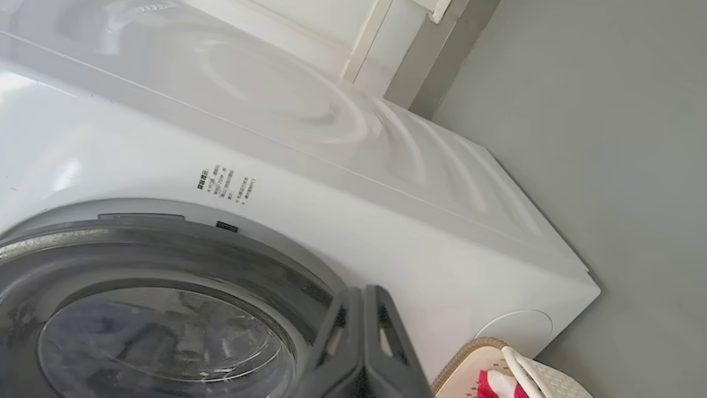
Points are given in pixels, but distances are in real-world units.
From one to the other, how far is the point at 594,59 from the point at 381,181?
1.472 ft

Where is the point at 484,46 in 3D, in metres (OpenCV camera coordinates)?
(0.303, -0.351, 1.081)

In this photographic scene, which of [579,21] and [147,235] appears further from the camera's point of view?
[579,21]

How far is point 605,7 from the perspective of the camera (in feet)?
2.375

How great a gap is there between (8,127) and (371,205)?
0.314 m

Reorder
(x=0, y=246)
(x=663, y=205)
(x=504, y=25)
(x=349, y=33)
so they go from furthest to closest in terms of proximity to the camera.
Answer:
(x=349, y=33) → (x=504, y=25) → (x=663, y=205) → (x=0, y=246)

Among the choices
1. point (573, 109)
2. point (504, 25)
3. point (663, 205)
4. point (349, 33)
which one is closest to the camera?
point (663, 205)

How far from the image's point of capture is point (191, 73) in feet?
1.651

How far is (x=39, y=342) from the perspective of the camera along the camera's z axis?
440 millimetres

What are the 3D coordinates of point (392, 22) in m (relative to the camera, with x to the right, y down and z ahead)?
(0.109, -0.482, 1.295)

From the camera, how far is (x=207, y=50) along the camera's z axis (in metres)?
0.596

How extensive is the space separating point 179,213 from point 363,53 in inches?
39.08

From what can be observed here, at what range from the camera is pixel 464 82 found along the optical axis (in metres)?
1.120

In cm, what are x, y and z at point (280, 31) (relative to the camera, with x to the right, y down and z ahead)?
(-19.7, -45.3, 127.7)

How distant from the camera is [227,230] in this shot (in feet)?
1.336

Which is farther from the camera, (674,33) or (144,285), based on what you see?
(674,33)

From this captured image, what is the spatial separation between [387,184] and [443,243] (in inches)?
3.51

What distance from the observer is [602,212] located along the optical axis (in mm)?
588

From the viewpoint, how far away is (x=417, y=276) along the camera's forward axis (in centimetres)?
48.1

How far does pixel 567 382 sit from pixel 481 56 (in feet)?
2.688

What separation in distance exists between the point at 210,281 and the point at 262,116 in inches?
7.41

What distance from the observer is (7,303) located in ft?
1.282

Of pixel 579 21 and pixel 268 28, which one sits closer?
pixel 579 21
